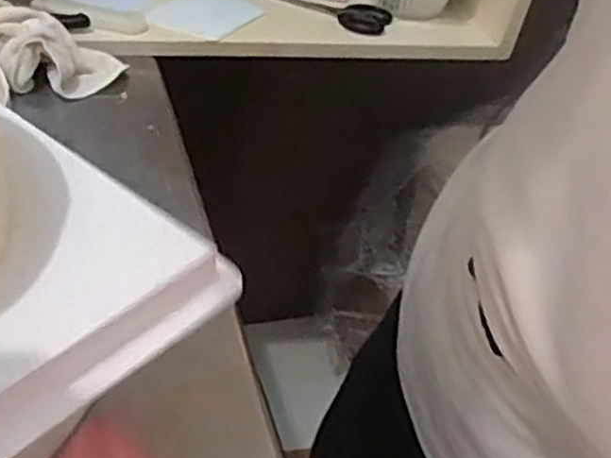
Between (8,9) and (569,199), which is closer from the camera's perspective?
(569,199)

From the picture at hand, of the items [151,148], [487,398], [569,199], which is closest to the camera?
[569,199]

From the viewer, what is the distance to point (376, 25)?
849 mm

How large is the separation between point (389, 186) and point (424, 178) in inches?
2.95

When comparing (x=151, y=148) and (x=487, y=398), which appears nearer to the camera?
(x=487, y=398)

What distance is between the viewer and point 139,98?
67.9 centimetres

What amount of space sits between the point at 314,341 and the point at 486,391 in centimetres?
108.4

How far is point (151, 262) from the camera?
30.0 centimetres

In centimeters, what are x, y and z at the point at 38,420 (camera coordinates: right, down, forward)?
(-9.5, 6.8, 25.0)

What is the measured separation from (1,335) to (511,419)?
26.4cm

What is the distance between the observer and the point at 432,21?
0.870m

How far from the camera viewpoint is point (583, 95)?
30.4 centimetres

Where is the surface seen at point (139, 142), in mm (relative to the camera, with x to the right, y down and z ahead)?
(-146, -76, 626)

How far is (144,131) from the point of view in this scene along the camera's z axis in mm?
637

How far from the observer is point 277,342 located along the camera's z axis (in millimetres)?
1474

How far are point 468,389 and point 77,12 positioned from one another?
54.6 centimetres

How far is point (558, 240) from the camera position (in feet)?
1.027

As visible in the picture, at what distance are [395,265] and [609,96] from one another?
99.9cm

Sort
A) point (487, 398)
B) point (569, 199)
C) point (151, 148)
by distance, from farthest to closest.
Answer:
point (151, 148) → point (487, 398) → point (569, 199)

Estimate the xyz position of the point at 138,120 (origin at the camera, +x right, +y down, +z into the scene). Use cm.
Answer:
(-15.3, -9.9, 65.2)

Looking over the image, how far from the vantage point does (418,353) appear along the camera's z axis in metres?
0.467

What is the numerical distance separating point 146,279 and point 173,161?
0.336m
